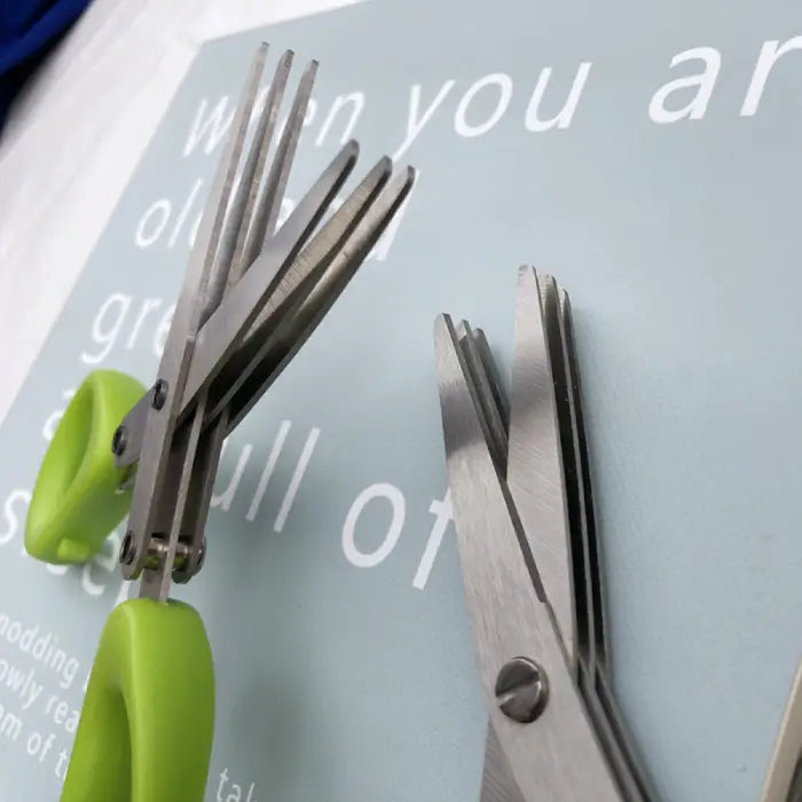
Q1. From the camera, how far is the scissor pivot screw at <521, 690>?
[a] 0.280 m
[b] 0.580 m
A1. [a] 0.280 m

Q2. Depth estimate for the herb scissors at <544, 568>, please.
[a] 0.289 m
[b] 0.165 m
A2. [a] 0.289 m

Q3. How far from the stainless steel blade at <186, 338> is the green handle loop at <80, 473>?
[a] 0.105 m
[b] 0.053 m
[c] 0.208 m
A3. [b] 0.053 m

Q4. Give me the direct distance from the herb scissors at <544, 568> to the scissor pivot screw at <521, 690>. In m, please.
A4. 0.023 m

